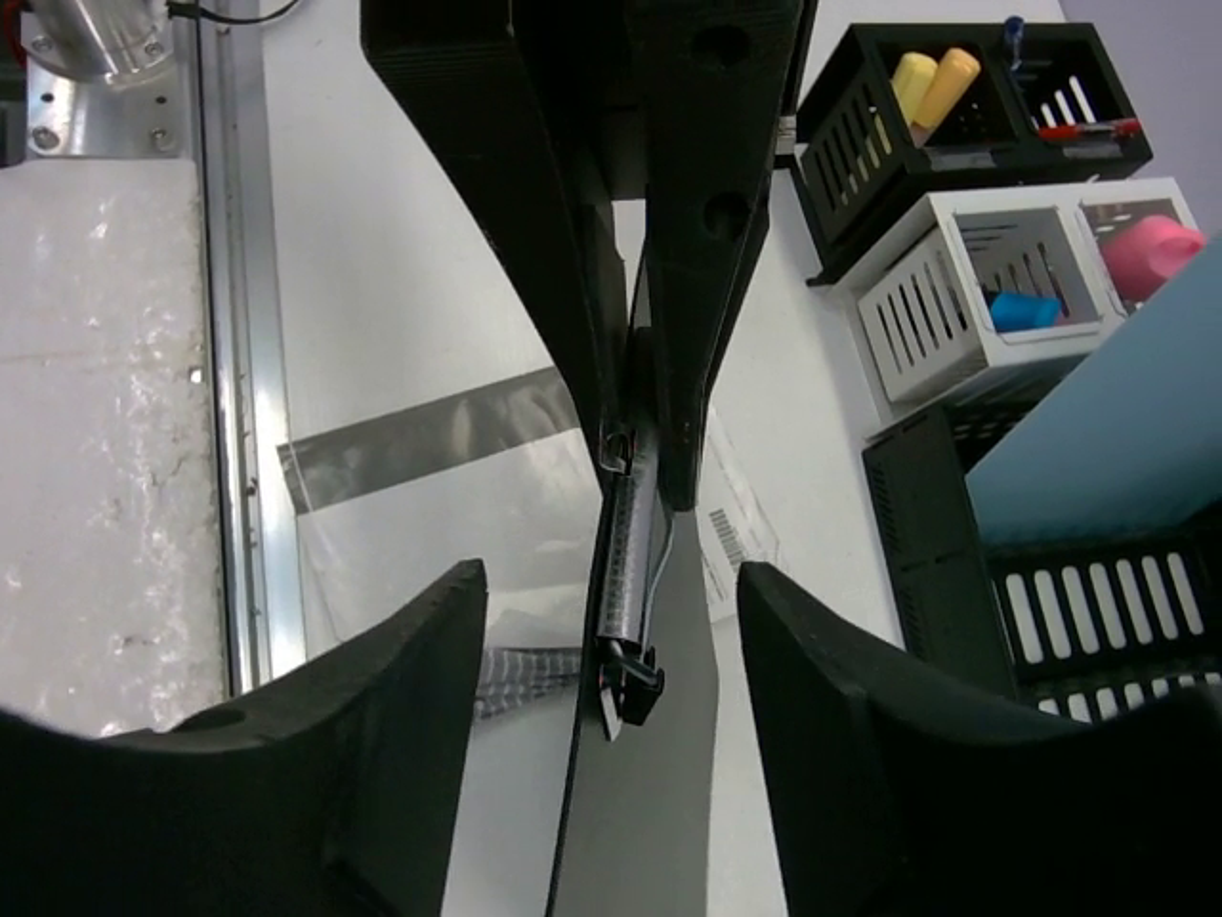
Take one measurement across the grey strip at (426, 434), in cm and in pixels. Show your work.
Actual size ~ 4.2 cm
Edges: (418, 405), (438, 471)
Size in the image = sqrt((438 - 418)**2 + (471 - 405)**2) = 69 px
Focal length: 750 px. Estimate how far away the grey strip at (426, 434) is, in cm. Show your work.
Depth = focal length * actual size / size in the image = 750 * 4.2 / 69 = 45.7 cm
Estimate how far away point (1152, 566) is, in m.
0.529
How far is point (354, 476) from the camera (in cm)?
42.3
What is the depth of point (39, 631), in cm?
36.7
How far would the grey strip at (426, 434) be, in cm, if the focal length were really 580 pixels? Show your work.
Depth = focal length * actual size / size in the image = 580 * 4.2 / 69 = 35.3 cm
